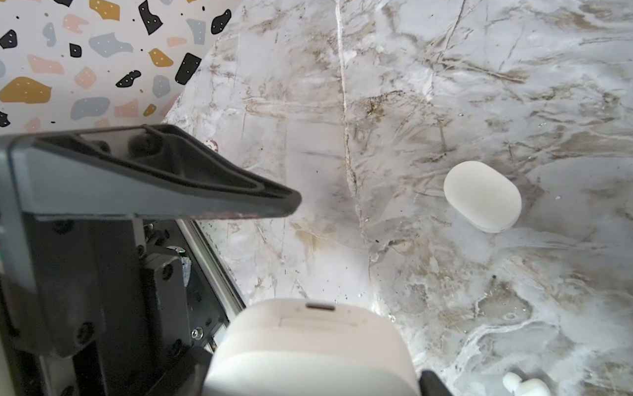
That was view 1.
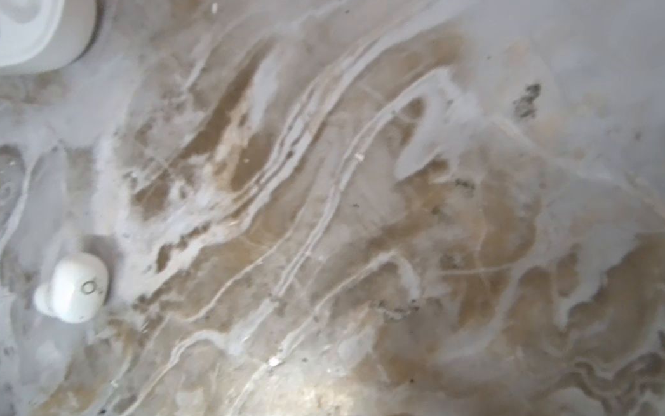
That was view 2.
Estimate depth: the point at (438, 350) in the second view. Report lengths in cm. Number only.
12.0
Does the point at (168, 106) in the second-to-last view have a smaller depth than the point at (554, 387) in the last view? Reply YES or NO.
NO
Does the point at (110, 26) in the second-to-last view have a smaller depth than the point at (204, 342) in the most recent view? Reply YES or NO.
NO
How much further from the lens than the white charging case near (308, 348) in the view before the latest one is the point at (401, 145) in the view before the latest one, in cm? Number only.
25.2
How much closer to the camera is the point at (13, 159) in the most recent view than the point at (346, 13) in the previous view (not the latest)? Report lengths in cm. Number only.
25.7
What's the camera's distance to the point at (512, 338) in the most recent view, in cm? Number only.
11.5
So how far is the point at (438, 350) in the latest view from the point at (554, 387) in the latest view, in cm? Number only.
3.3
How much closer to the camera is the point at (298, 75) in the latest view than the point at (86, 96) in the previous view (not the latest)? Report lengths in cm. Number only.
41.5
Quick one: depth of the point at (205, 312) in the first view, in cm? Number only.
39.6
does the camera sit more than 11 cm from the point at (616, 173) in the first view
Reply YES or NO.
YES
